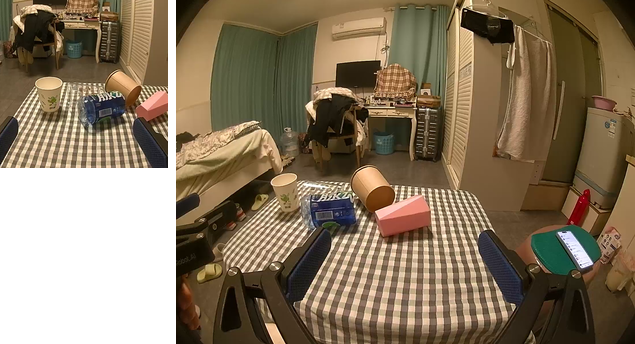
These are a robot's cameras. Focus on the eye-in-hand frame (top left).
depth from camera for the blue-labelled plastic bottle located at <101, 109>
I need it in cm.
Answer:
Approximately 30.6 cm
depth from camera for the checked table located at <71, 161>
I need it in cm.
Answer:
Approximately 23.2 cm
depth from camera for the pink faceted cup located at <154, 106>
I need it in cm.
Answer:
Approximately 31.0 cm
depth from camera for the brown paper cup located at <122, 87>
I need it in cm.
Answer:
Approximately 39.2 cm
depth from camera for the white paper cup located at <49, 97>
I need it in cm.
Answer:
Approximately 34.3 cm
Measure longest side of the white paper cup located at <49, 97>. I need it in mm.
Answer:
Approximately 100 mm
